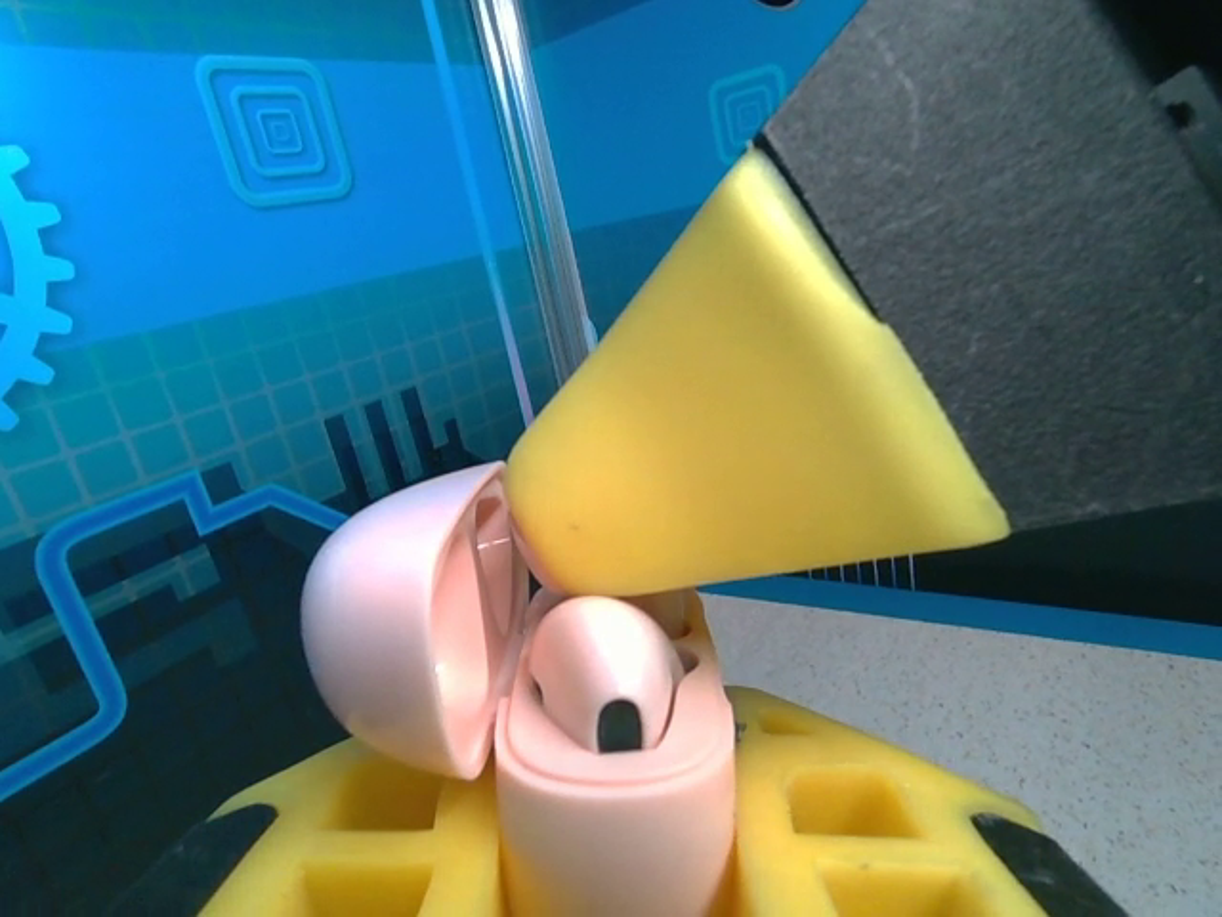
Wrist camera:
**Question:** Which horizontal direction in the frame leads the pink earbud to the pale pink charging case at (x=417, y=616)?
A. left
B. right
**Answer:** A

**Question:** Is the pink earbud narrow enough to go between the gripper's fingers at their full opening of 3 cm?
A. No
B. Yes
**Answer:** B

